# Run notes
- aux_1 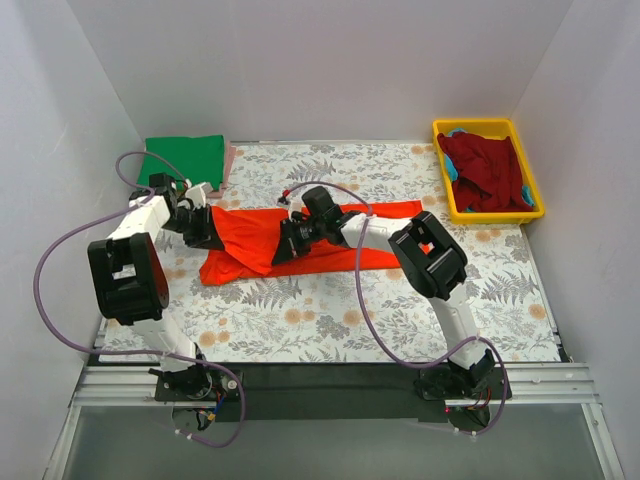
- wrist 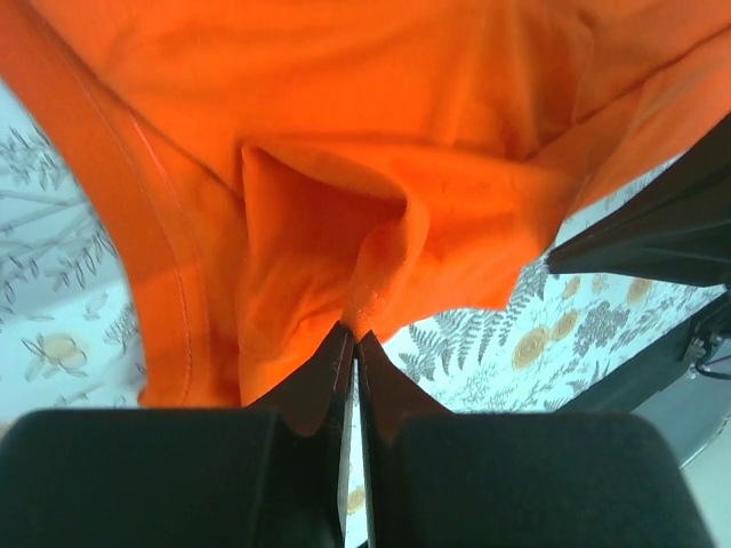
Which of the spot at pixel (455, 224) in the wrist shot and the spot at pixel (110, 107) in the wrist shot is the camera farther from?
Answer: spot at pixel (455, 224) in the wrist shot
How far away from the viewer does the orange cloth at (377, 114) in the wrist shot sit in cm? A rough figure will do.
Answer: 18
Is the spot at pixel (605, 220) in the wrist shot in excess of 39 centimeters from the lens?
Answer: no
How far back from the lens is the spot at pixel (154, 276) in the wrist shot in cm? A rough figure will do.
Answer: 17
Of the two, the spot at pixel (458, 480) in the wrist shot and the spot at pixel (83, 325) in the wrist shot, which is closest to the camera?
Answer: spot at pixel (458, 480) in the wrist shot
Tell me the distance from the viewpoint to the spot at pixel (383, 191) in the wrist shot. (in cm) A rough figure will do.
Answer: 17
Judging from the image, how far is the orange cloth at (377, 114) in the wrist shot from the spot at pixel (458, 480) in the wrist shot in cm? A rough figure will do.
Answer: 17
